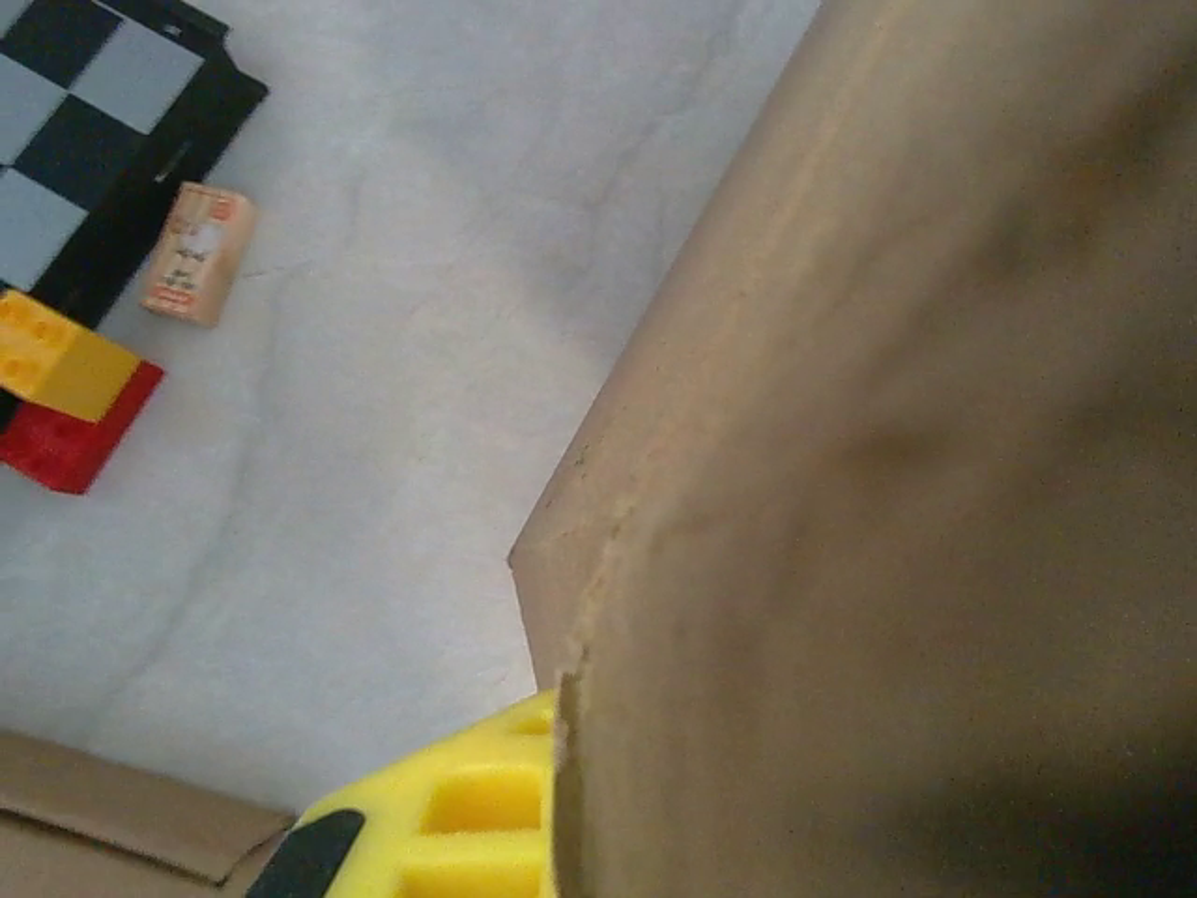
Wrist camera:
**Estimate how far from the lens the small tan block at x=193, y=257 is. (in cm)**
I'd say 31.8cm.

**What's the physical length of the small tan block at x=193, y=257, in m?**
0.061m, roughly.

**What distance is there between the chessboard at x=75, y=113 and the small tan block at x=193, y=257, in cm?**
7.0cm or so.

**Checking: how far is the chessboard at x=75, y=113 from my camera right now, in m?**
Looks like 0.301m.

